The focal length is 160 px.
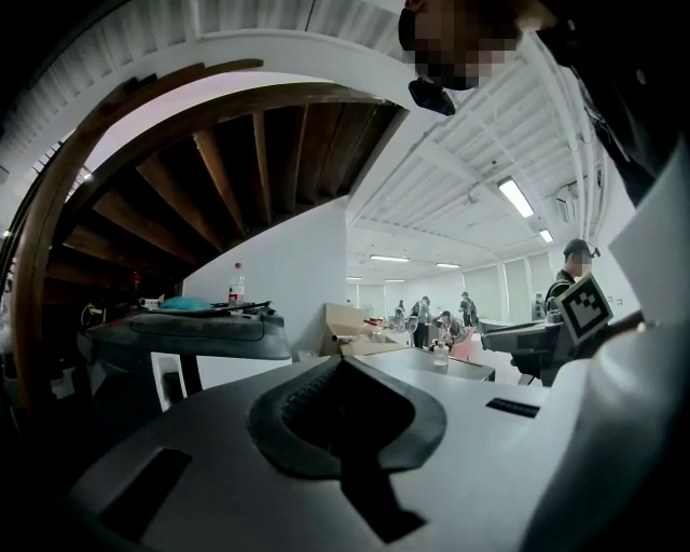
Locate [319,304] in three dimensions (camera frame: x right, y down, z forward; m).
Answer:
(-0.232, 0.324, 1.715)

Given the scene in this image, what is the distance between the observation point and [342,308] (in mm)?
1764

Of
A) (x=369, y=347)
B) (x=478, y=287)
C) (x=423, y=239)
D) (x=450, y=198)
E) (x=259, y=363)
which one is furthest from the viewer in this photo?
(x=478, y=287)

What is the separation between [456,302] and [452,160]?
5.205m

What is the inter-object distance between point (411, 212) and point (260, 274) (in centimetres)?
247.1

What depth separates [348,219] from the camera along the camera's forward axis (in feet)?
7.664

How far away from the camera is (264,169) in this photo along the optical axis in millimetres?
907

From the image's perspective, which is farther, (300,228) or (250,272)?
(300,228)

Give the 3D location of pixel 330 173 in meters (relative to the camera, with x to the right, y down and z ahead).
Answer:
(-0.107, -1.006, 1.451)

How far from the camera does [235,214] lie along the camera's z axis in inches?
42.89

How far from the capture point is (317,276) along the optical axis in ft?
5.738

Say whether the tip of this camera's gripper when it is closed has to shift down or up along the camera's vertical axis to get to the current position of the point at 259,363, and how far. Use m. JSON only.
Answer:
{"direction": "down", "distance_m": 0.165}

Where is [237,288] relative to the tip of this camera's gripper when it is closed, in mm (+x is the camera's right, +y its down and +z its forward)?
(-445, 6, 508)

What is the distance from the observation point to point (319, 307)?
5.609ft

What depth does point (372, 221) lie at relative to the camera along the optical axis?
2.826 m

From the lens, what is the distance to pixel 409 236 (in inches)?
123.30

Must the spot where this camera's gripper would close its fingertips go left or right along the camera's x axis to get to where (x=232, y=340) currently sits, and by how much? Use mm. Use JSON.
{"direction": "left", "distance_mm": 273}

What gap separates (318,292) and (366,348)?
0.892 meters

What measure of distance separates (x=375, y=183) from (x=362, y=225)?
3.879 feet

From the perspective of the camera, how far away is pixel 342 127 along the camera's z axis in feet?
3.159

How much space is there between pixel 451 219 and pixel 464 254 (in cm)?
257.3

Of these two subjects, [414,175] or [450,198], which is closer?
[414,175]

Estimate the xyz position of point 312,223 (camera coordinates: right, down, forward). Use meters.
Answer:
(-0.332, -0.580, 1.785)

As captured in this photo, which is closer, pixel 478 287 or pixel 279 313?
pixel 279 313

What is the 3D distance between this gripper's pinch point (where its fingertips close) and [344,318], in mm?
1630

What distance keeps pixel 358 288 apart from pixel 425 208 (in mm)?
4955

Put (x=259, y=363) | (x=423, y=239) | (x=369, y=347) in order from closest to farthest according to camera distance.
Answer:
(x=259, y=363)
(x=369, y=347)
(x=423, y=239)
